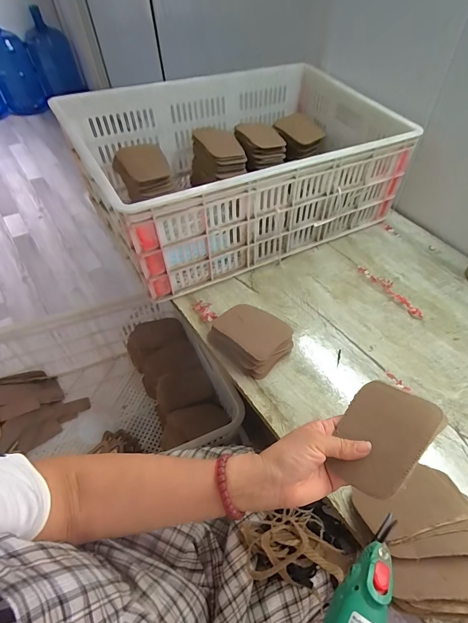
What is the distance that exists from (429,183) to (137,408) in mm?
939

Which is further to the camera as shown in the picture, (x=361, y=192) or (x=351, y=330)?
(x=361, y=192)

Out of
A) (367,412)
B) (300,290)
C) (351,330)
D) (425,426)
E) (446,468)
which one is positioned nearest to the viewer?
(425,426)

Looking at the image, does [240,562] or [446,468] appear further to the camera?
[446,468]

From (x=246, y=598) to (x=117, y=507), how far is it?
0.186 metres

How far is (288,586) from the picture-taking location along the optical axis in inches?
12.91

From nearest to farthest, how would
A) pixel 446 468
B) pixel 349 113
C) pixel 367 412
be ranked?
pixel 367 412 → pixel 446 468 → pixel 349 113

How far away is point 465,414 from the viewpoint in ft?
1.477

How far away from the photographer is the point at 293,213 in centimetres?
66.5

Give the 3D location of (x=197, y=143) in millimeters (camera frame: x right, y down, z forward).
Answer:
(-75, -369, 857)

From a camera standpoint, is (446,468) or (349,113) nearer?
(446,468)

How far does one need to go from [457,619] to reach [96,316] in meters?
0.867

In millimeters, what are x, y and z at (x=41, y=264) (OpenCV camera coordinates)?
(-914, -183, 1756)

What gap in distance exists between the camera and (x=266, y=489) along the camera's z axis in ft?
0.931

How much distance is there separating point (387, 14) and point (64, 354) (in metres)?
1.168

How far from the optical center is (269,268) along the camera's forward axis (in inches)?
27.68

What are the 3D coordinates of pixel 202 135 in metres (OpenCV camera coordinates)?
(-0.065, -0.397, 0.884)

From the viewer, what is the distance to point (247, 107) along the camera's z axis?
0.956 meters

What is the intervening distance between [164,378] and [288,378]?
389 mm

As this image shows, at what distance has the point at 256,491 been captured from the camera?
28.5 centimetres

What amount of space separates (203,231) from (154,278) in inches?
4.53

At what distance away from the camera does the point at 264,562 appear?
1.134 ft

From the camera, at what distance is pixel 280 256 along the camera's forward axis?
0.717 meters
